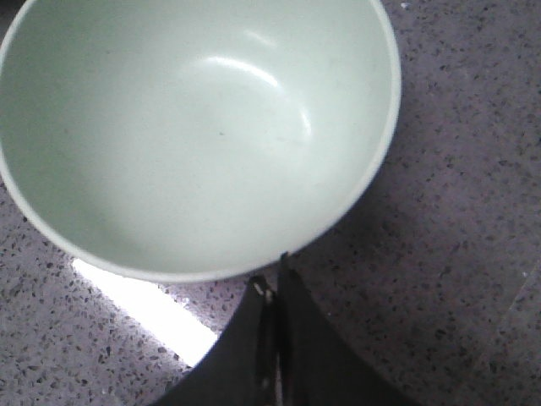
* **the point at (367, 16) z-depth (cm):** 14.1
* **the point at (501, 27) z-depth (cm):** 20.1
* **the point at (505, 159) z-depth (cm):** 18.4
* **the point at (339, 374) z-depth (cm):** 6.9
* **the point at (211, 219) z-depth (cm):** 17.6
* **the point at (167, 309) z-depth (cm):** 17.4
